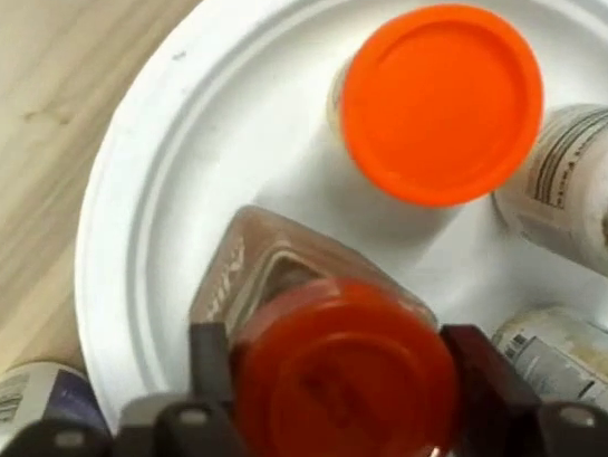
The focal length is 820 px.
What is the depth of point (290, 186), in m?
0.265
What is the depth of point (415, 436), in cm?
15.2
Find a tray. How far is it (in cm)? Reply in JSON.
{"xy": [156, 158], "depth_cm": 24.4}
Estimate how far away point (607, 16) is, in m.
0.243
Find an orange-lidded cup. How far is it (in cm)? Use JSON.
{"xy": [441, 104], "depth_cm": 20.7}
